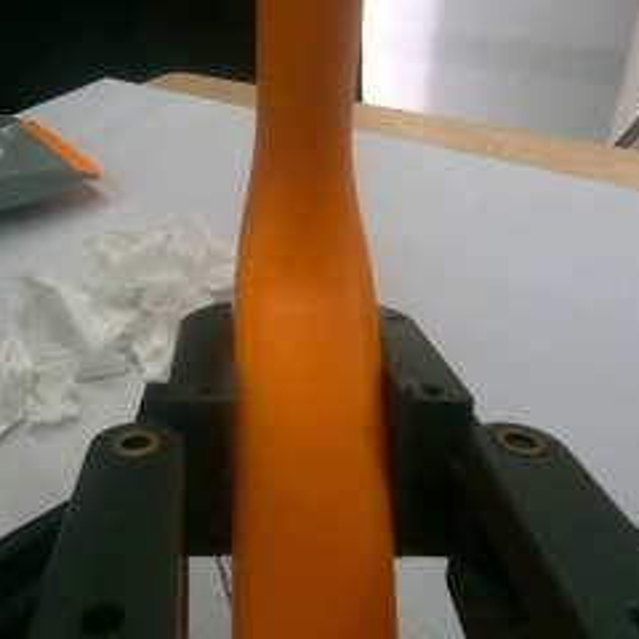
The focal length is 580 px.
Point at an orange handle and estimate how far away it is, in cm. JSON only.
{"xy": [315, 565], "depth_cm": 7.2}
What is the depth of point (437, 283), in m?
0.306
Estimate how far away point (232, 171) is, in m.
0.440
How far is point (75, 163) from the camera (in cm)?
42.5
